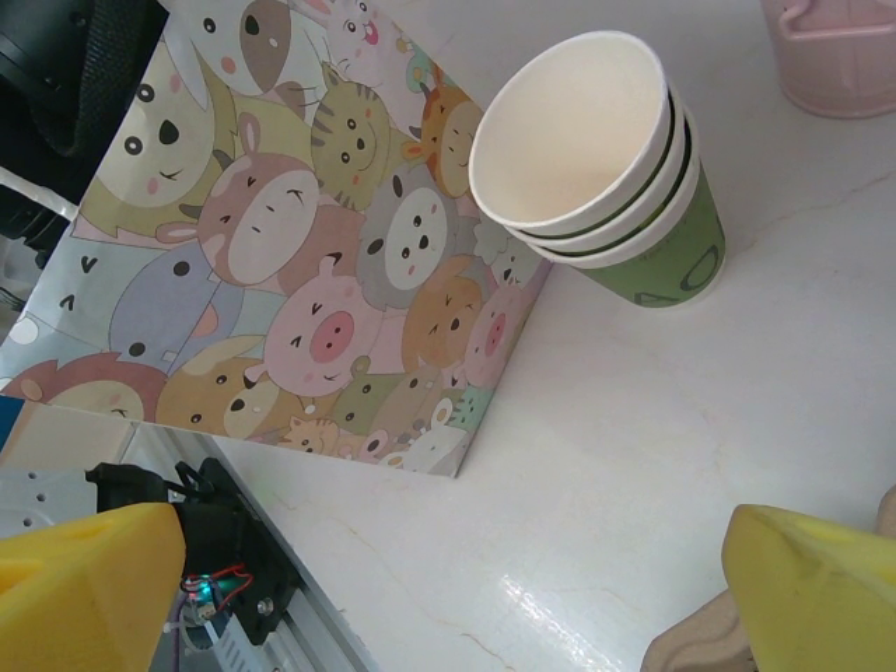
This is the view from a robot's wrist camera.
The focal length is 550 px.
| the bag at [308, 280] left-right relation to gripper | left |
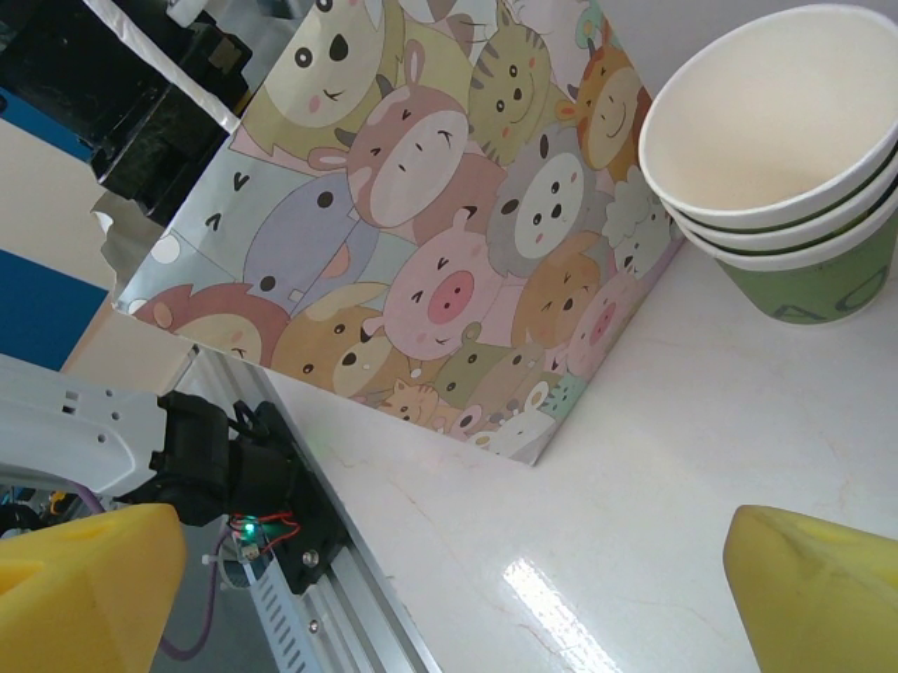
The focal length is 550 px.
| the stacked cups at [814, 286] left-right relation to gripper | right |
